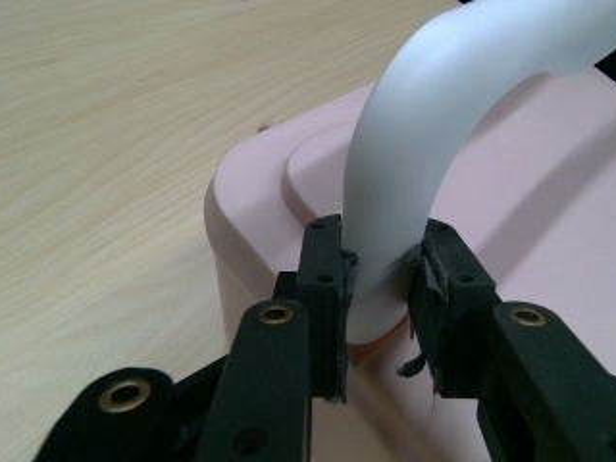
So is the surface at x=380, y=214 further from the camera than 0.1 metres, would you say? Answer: no
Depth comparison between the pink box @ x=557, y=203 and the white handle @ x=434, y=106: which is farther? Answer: pink box
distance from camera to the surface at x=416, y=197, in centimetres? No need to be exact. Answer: 8
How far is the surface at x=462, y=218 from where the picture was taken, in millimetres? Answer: 148
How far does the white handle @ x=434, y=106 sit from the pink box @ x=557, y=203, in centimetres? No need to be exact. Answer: 12
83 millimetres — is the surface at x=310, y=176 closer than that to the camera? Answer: no
